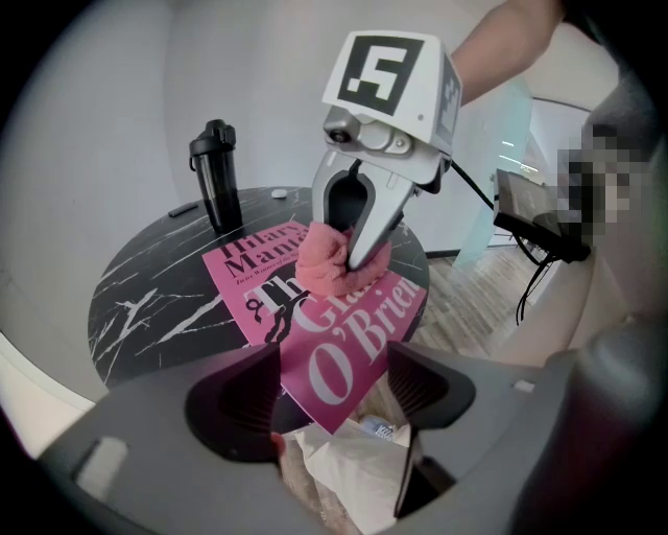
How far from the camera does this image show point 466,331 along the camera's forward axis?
2.758ft

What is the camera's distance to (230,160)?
0.784 ft

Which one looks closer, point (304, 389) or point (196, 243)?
point (304, 389)

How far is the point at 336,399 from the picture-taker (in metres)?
0.083

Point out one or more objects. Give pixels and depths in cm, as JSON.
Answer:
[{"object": "cloth", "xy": [329, 266], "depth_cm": 13.8}, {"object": "black bottle", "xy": [216, 172], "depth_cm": 22.8}]

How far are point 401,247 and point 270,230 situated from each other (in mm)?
243

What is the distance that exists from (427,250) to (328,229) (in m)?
1.547

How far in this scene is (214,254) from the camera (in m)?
0.184

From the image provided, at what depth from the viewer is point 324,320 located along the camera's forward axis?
0.130 meters

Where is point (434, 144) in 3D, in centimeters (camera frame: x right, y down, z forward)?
(5.8, -7.2, 7.0)

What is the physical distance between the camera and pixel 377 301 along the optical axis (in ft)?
0.496

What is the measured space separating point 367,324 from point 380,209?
0.098 meters

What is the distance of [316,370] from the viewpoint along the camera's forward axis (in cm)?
9.7

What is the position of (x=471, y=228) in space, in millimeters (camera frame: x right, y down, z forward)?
(1412, -411, 1330)

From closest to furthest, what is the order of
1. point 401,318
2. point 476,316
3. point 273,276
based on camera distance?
point 401,318 → point 273,276 → point 476,316

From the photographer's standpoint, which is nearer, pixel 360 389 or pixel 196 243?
pixel 360 389

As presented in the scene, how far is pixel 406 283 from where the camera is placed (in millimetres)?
174

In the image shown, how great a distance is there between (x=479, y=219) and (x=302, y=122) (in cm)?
164.8
